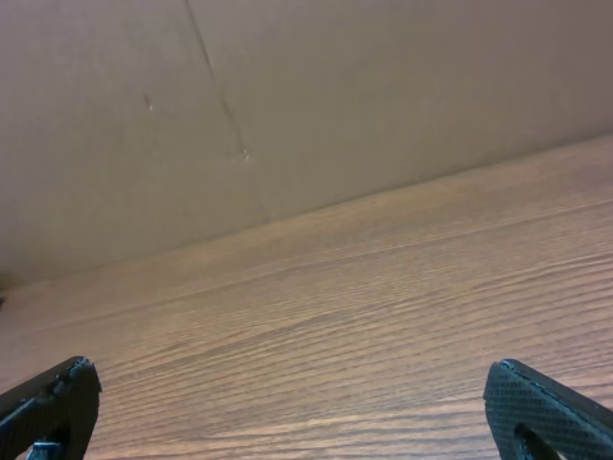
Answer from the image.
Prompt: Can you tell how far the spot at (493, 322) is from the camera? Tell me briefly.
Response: The camera is 33.9 cm from the spot at (493, 322).

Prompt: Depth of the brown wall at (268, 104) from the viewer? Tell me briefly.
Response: It's 56.0 cm away.

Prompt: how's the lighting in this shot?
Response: It's fairly dim and even, with no harsh glare on the surface or wall.

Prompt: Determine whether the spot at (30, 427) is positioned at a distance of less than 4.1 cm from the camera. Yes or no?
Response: No

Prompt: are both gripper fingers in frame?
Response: Yes, one shows at the lower left and one at the lower right.

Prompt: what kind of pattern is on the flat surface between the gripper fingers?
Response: streaky wood grain

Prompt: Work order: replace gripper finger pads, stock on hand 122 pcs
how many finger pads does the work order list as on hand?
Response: 122 pcs

